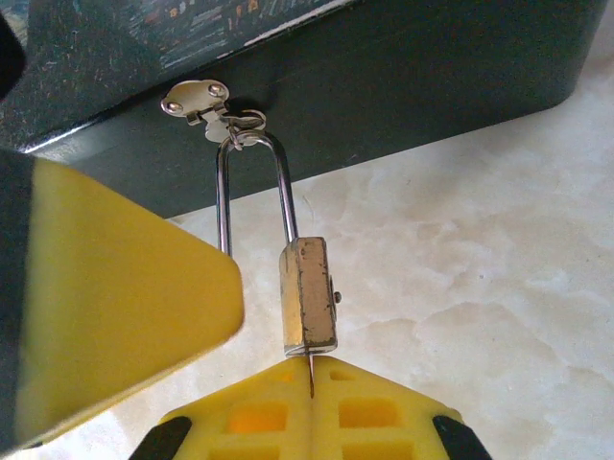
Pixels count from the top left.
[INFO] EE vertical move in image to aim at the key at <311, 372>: up
